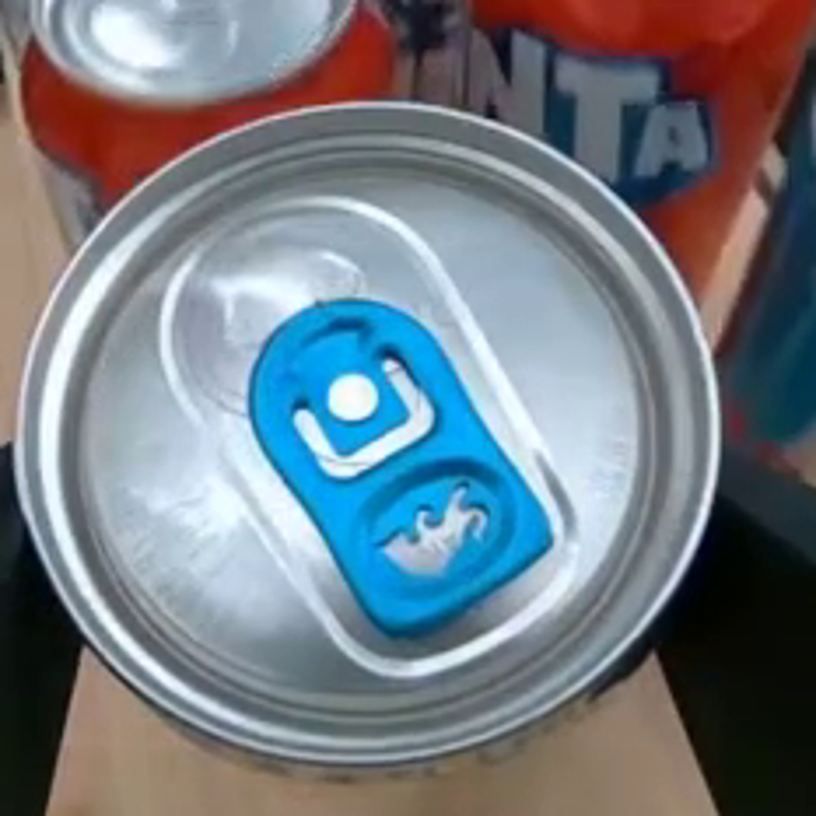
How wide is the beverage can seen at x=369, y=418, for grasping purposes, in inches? Around 2.0in, I'd say.
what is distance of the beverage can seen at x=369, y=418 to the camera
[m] Its depth is about 0.085m.
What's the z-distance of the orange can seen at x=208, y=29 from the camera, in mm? Roughly 180mm from the viewpoint.
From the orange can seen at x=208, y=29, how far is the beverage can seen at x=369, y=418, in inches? approx 4.2in
